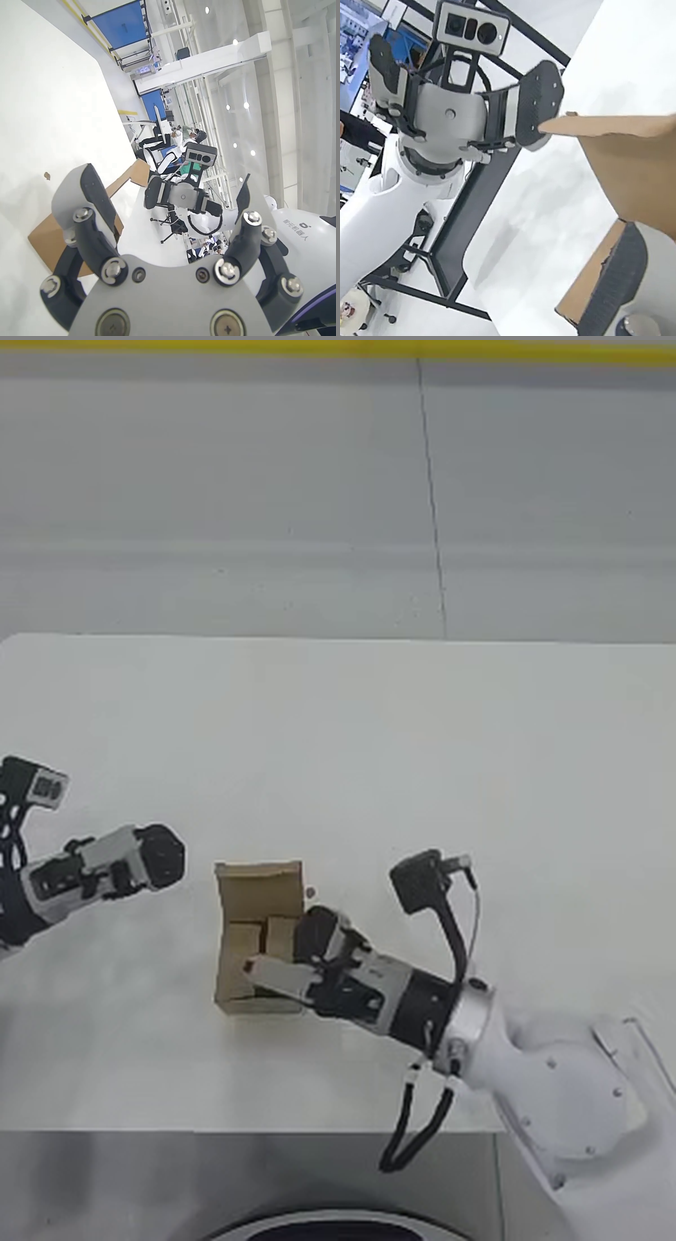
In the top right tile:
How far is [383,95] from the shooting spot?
0.22m

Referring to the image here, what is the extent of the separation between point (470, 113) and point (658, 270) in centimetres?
20.5

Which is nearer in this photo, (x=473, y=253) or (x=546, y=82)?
(x=546, y=82)

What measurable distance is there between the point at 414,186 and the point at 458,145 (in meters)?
0.11

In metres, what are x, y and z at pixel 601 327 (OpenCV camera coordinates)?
(0.023, 0.041, 0.081)

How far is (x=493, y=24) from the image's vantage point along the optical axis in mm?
310

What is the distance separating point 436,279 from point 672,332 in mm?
1005

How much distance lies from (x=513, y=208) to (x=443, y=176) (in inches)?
6.87

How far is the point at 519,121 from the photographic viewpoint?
24.7 centimetres

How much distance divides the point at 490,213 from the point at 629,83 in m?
0.28

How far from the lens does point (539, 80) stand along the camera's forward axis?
0.787 ft

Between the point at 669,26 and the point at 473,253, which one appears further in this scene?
the point at 473,253

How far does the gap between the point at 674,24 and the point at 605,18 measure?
0.15 m

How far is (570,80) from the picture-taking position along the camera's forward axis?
20.41 inches

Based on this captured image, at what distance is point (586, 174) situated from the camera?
0.40 metres

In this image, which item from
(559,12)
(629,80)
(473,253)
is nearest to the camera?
(629,80)

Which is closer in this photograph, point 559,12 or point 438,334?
point 438,334

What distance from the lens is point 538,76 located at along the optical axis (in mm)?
243

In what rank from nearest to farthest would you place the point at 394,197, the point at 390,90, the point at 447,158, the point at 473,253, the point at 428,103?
the point at 390,90 < the point at 428,103 < the point at 447,158 < the point at 394,197 < the point at 473,253

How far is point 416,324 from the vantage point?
175.0 centimetres

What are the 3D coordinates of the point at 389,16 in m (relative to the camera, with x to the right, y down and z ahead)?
(-1.317, -1.629, 3.629)

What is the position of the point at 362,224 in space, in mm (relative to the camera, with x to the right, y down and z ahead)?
(-173, 69, 361)

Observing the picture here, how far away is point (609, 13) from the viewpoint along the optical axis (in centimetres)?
51.8
